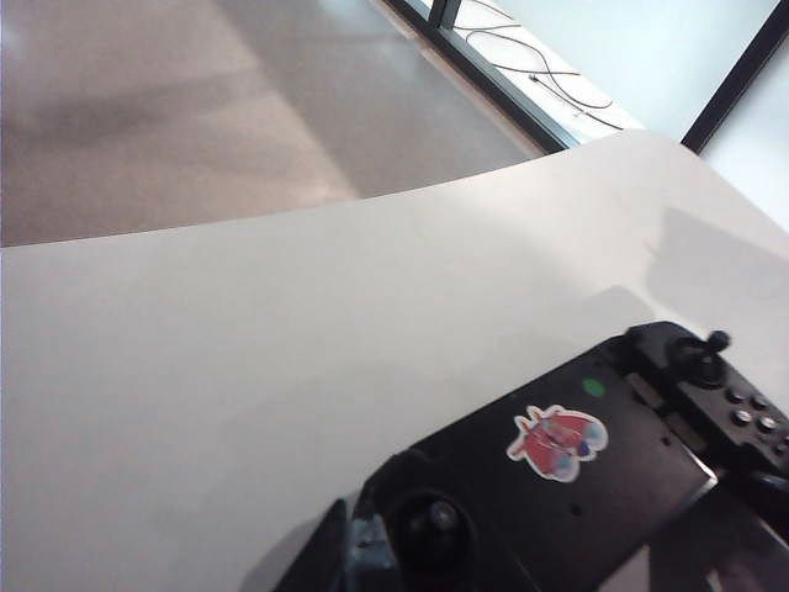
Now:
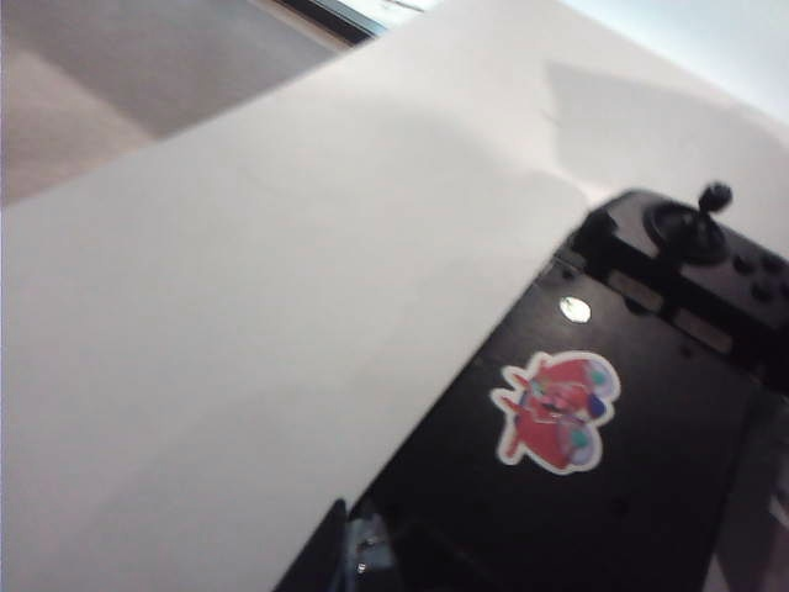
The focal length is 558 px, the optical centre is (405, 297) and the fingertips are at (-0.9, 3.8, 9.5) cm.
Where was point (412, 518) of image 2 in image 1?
[445, 455]
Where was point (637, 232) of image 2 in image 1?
[658, 350]
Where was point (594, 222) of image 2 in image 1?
[630, 335]
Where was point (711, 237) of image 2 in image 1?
[714, 370]
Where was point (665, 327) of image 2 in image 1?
[656, 419]
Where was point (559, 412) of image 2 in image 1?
[556, 443]
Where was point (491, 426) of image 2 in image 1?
[508, 434]
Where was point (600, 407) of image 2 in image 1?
[586, 451]
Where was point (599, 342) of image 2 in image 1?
[602, 412]
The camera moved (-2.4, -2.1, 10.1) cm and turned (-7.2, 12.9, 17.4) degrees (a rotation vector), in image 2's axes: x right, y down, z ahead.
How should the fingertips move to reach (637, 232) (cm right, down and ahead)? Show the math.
In image 1: (658, 350)
Lens distortion: small
Corrected for the turn = (658, 350) rotated by (7.2, -12.9, -17.4) degrees = (514, 225)
Disparity in x = 514 − 637 = -123 px
Pixels from centre = 514 − 405 = 109 px
Depth = (focal length × move right − pixels from centre × move ahead) / disparity = (558 × (-2.4) − 109 × 10.1) / (-123) = (-1339.2 − 1100.9) / (-123) = -2440.1 / (-123) = 19.8 cm
Right of the camera = (x − centre x) × depth / focal length = (637 − 405) × 19.8 / 558 = 8.2 cm
Down from the camera = (y − centre y) × depth / focal length = (232 − 297) × 19.8 / 558 = -2.3 cm
From the fingertips = (right, down, depth) − fingertips = (8.2, -2.3, 19.8) − (-0.9, 3.8, 9.5) = (9.1, -6.1, 10.3) cm
Between the fingers? no
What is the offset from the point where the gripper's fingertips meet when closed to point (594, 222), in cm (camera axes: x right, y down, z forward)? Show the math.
In image 1: (630, 335)
Lens distortion: small
Corrected for the turn = (630, 335) rotated by (7.2, -12.9, -17.4) degrees = (487, 218)
Disparity in x = 487 − 594 = -107 px
Pixels from centre = 487 − 405 = 82 px
Depth = (focal length × move right − pixels from centre × move ahead) / disparity = (558 × (-2.4) − 82 × 10.1) / (-107) = (-1339.2 − 828.2) / (-107) = -2167.4 / (-107) = 20.3 cm
Right of the camera = (x − centre x) × depth / focal length = (594 − 405) × 20.3 / 558 = 6.9 cm
Down from the camera = (y − centre y) × depth / focal length = (222 − 297) × 20.3 / 558 = -2.7 cm
From the fingertips = (right, down, depth) − fingertips = (6.9, -2.7, 20.3) − (-0.9, 3.8, 9.5) = (7.8, -6.5, 10.8) cm
Between the fingers? no
